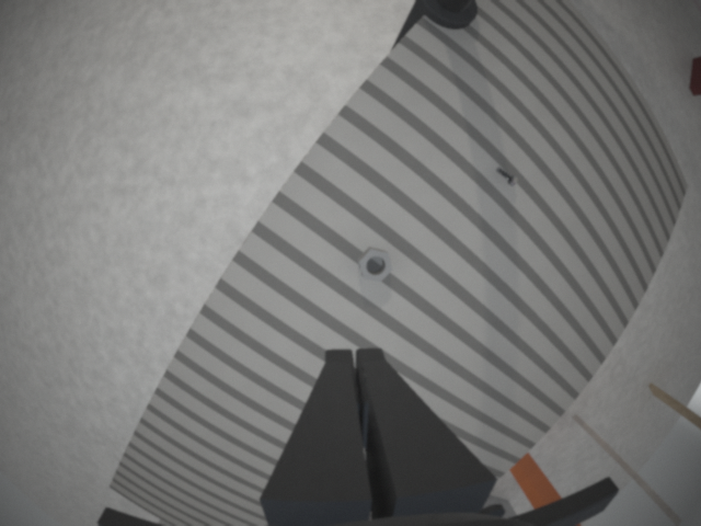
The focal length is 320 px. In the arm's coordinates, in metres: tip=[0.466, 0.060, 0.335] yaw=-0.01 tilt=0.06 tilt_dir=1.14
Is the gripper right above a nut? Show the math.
Nut: pixel (382, 269)
Spot straight below the gripper: (331, 248)
Offset right in the image ≈ 0.065 m
Offset up in the image ≈ -0.026 m
Image right, in the arm's axes = (cos(yaw), sin(yaw)) = (cos(-0.01), sin(-0.01)) = (1.000, -0.010)
Image up, in the arm's axes = (-sin(yaw), cos(yaw)) = (0.010, 1.000)
Move = offset right × image right + offset up × image up = 0.065 × (1.000, -0.010) + (-0.026) × (0.010, 1.000) = (0.065, -0.027) m
Goal = tip + move = (0.466, 0.060) + (0.065, -0.027) = (0.531, 0.033) m
Length of the move = √(0.065² + (-0.027)²) = 0.070 m
Lined up (within 0.02 m)? 0.070 ≥ 0.02, so no
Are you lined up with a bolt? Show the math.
Bolt: pixel (507, 176)
Spot straight below the gripper: (331, 248)
Offset right in the image ≈ 0.248 m
Offset up in the image ≈ 0.100 m
Image right, in the arm's axes = (cos(yaw), sin(yaw)) = (cos(-0.01), sin(-0.01)) = (1.000, -0.010)
Image up, in the arm's axes = (-sin(yaw), cos(yaw)) = (0.010, 1.000)
Move = offset right × image right + offset up × image up = 0.248 × (1.000, -0.010) + 0.100 × (0.010, 1.000) = (0.249, 0.098) m
Goal = tip + move = (0.466, 0.060) + (0.249, 0.098) = (0.715, 0.158) m
Length of the move = √(0.249² + 0.098²) = 0.268 m
Lined up (within 0.02 m)? 0.268 ≥ 0.02, so no
